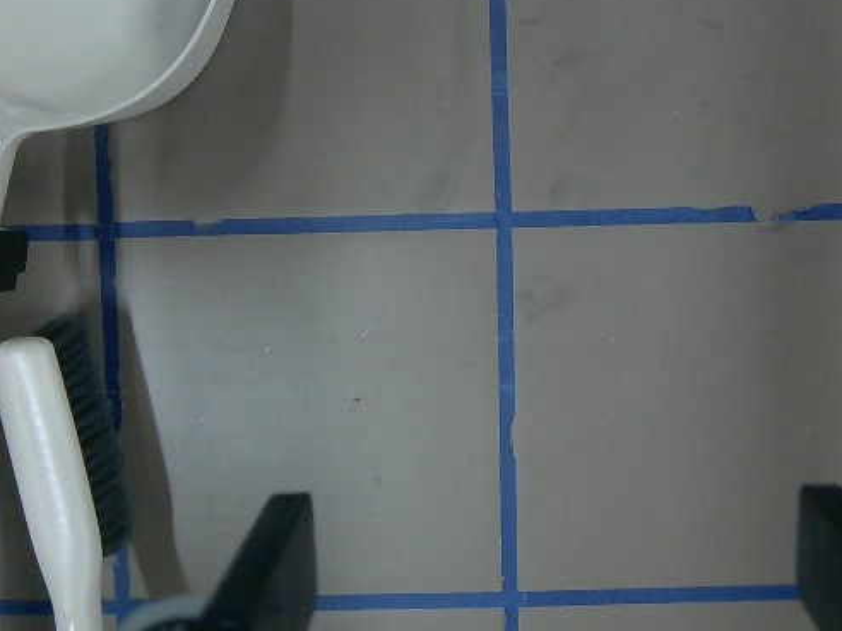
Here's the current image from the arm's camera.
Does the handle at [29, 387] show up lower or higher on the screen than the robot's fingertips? higher
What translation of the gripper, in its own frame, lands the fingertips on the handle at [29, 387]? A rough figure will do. left: 27 cm; down: 6 cm; forward: 26 cm
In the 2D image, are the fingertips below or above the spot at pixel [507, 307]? below
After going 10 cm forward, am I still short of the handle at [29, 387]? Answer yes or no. yes
